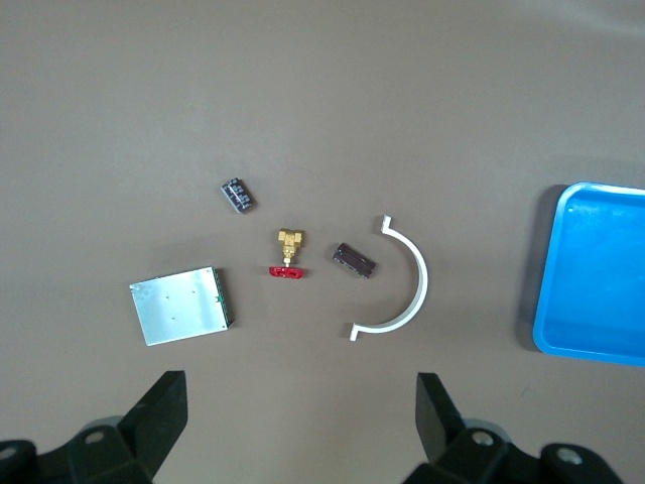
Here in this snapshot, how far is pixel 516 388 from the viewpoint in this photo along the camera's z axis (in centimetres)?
62.9

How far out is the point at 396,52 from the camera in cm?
57.7

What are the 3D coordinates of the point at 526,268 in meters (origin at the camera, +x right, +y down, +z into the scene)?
(0.314, 0.035, 0.607)

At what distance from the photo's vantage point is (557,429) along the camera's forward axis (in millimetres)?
635

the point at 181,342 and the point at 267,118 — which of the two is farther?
the point at 181,342

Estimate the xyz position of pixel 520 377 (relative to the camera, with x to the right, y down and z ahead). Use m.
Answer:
(0.315, 0.212, 0.626)

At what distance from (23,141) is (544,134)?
0.798 meters

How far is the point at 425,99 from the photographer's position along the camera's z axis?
1.913ft

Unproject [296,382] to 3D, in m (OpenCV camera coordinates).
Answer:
(-0.047, 0.222, 0.634)

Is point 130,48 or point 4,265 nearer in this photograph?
point 130,48

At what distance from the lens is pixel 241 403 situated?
25.19 inches

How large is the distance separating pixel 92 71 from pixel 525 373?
825 mm

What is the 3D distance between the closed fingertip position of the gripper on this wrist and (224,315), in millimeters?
447

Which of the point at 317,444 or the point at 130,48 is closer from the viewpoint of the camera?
the point at 130,48

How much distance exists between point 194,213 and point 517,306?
529 millimetres

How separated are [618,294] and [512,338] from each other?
0.176 m

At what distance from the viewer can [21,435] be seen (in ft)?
2.136

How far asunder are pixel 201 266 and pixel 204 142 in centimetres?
19.2

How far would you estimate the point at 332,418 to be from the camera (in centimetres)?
64.0

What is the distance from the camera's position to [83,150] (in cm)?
59.9

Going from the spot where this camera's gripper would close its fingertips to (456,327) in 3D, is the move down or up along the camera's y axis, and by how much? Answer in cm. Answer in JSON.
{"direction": "down", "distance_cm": 6.6}

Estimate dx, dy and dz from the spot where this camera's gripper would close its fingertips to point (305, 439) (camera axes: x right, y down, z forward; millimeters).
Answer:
(-23, 258, 480)

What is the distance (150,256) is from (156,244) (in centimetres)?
2.2

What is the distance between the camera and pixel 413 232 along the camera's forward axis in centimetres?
60.5

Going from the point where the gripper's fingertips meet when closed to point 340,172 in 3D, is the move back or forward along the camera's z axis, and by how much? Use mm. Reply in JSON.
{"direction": "forward", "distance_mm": 433}
